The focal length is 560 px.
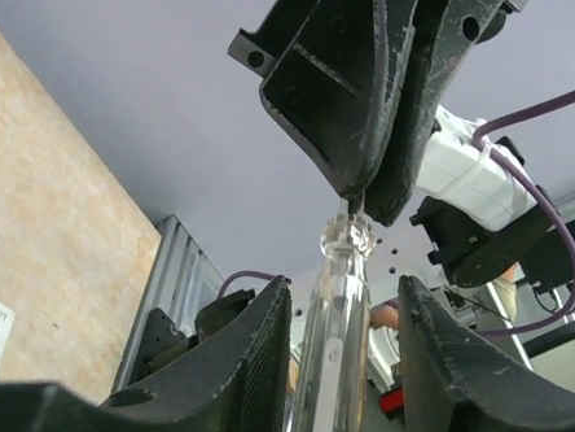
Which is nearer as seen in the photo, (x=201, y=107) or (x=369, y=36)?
(x=369, y=36)

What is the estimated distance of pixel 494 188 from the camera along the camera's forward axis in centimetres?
44.8

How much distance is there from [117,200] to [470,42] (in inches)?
25.32

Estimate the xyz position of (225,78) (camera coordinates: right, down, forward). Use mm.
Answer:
(-83, -189, 785)

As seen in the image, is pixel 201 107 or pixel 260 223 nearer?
pixel 201 107

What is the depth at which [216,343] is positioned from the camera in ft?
0.335

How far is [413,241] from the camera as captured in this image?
545 millimetres

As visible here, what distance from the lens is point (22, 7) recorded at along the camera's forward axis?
28.89 inches

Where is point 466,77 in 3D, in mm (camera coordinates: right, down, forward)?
(255, -196, 771)

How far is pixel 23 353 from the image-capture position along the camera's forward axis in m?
0.493

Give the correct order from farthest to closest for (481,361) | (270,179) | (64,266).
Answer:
(270,179) > (64,266) > (481,361)

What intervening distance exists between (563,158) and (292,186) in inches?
16.91

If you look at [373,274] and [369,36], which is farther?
[373,274]

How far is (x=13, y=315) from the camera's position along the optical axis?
0.470 meters

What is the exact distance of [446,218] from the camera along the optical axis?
529mm

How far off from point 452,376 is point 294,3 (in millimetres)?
167

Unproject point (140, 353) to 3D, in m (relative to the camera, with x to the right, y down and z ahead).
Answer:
(-0.160, 0.151, 0.635)

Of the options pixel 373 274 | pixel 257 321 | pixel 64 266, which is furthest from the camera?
pixel 64 266

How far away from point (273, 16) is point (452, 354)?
0.528 feet

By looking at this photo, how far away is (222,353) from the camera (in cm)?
9.6

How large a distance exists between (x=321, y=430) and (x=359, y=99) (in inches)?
4.15

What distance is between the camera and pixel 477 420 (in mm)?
63

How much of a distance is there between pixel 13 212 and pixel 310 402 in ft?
1.720
